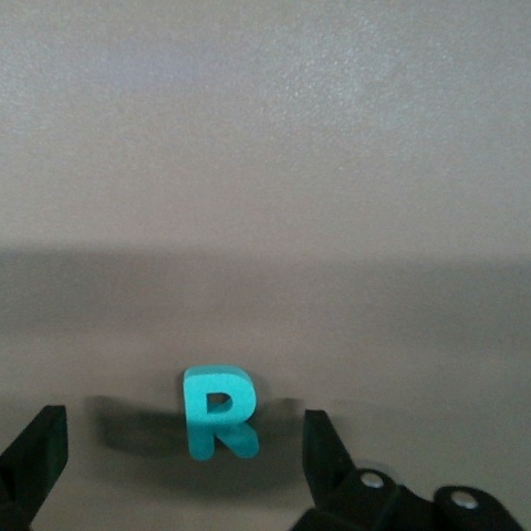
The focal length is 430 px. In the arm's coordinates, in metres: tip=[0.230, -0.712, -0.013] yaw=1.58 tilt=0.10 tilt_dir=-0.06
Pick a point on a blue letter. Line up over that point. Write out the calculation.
Blue letter: at (210, 419)
Where the gripper would land: (185, 432)
Error right in the picture ≈ 0.010 m
Error up in the picture ≈ 0.012 m
Picture right, in the arm's axes = (cos(yaw), sin(yaw)) = (cos(1.58), sin(1.58)) = (-0.009, 1.000)
Picture up, in the arm's axes = (-sin(yaw), cos(yaw)) = (-1.000, -0.009)
Move = error right * picture right + error up * picture up = 0.010 * (-0.009, 1.000) + 0.012 * (-1.000, -0.009) = (-0.012, 0.010) m
New position = tip + move = (0.230, -0.712) + (-0.012, 0.010) = (0.218, -0.702) m
Distance to move = sqrt((-0.012)^2 + 0.010^2) = 0.016 m
Lined up before the move (within 0.02 m)? 0.016 < 0.02, so yes
